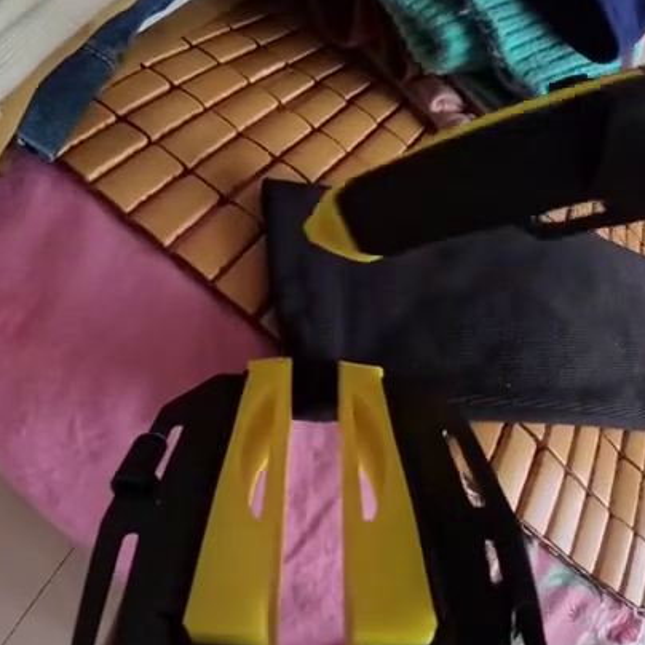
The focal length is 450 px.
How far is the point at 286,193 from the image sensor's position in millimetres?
223

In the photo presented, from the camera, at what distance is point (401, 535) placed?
0.239ft

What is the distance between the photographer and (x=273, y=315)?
0.20m

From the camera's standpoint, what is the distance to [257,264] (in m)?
0.21

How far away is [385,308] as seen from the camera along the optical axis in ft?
0.73

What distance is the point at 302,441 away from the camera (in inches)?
7.61

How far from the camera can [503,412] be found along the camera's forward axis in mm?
229
